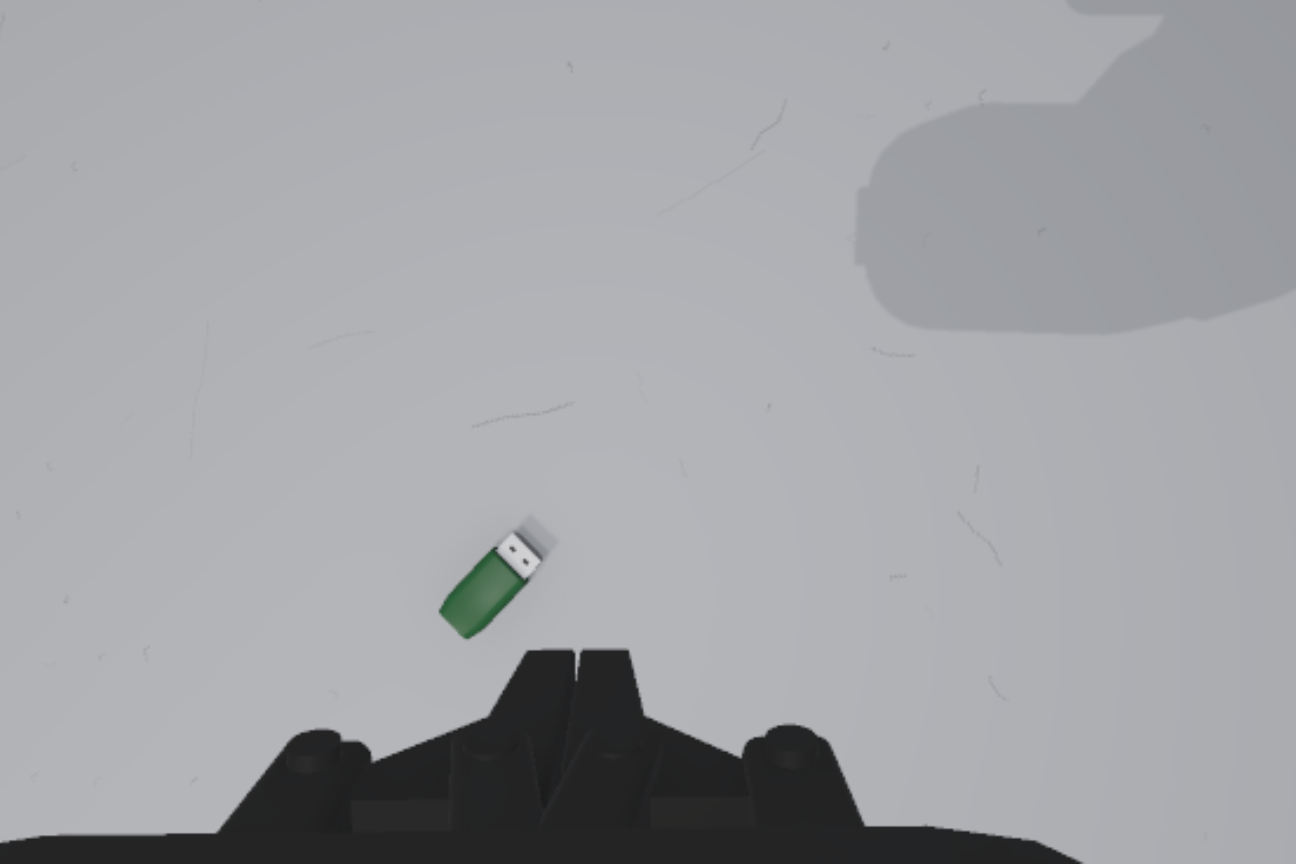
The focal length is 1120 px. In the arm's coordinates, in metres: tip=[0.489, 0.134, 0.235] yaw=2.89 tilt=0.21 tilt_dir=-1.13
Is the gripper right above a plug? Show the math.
Plug: at (489, 585)
Spot straight below the gripper: (742, 463)
Offset right in the picture ≈ -0.086 m
Offset up in the picture ≈ -0.041 m
Picture right, in the arm's axes = (cos(yaw), sin(yaw)) = (cos(2.89), sin(2.89)) = (-0.969, 0.249)
Picture up, in the arm's axes = (-sin(yaw), cos(yaw)) = (-0.249, -0.969)
Move = offset right * picture right + offset up * picture up = -0.086 * (-0.969, 0.249) + (-0.041) * (-0.249, -0.969) = (0.094, 0.018) m
New position = tip + move = (0.489, 0.134) + (0.094, 0.018) = (0.583, 0.152) m
Distance to move = sqrt(0.094^2 + 0.018^2) = 0.096 m
Lined up (within 0.02 m)? 0.096 >= 0.02, so no
